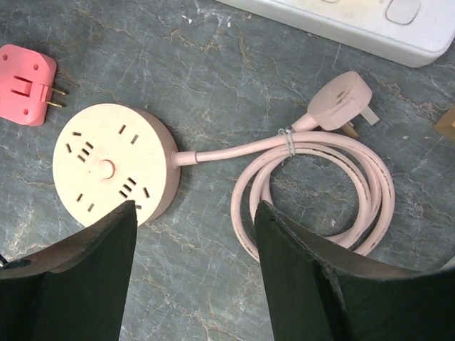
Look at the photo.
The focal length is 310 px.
> After turning the printed photo 360 degrees, which side of the plug is the socket on, right or left?
right
> To centre the socket by extending the frame, which side should I extend, right or left?
left
> If the robot was trying to centre the plug, did its aim overshoot to the right?
yes
